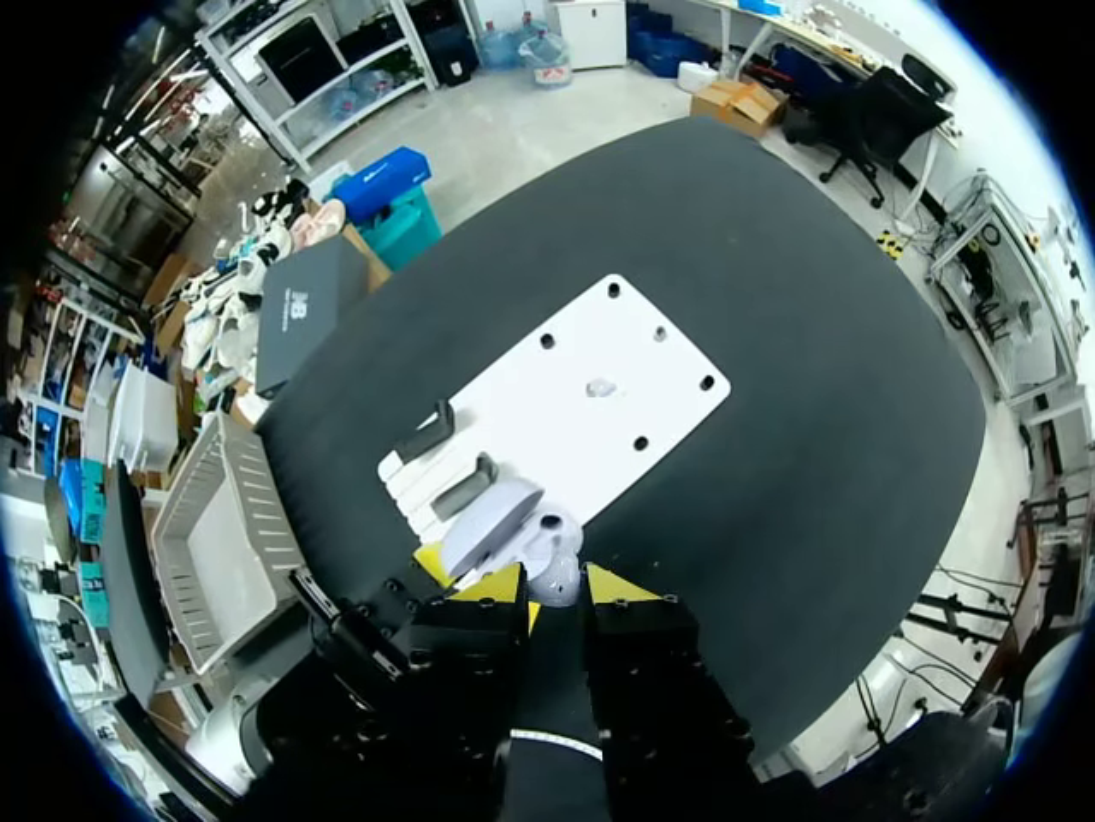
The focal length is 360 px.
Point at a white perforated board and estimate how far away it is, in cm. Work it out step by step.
Position in the image: (579, 410)
Edge pixels: (493, 364), (610, 501)
Apparent size = sqrt((610 - 493)**2 + (501 - 364)**2) = 180 px
Physical size ~ 15.7 cm
Distance = focal length * physical size / apparent size = 360 * 15.7 / 180 = 31.4 cm
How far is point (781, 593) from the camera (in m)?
0.26
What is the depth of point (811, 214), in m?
0.33
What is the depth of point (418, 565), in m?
0.13
